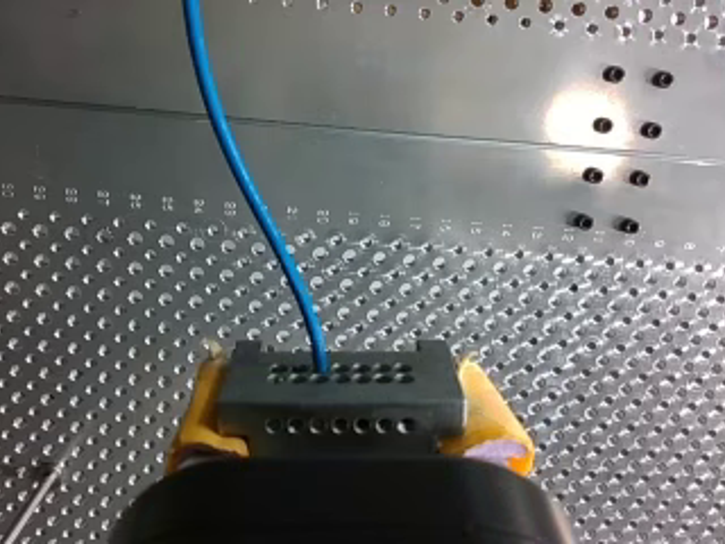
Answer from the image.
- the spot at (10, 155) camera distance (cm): 41.8
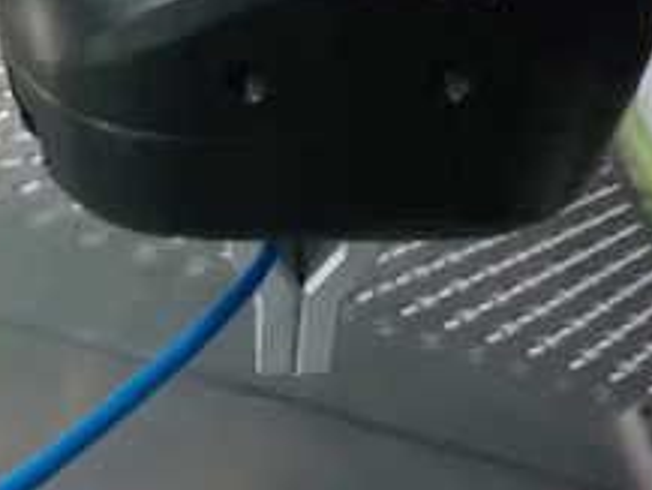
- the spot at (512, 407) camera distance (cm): 35.6
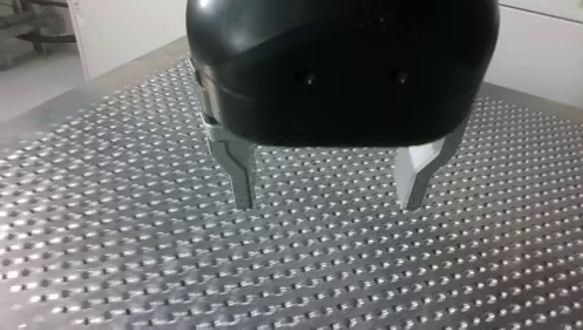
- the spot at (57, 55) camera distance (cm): 204.7
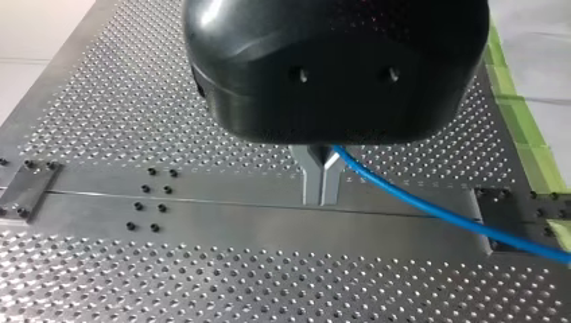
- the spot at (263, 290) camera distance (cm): 46.6
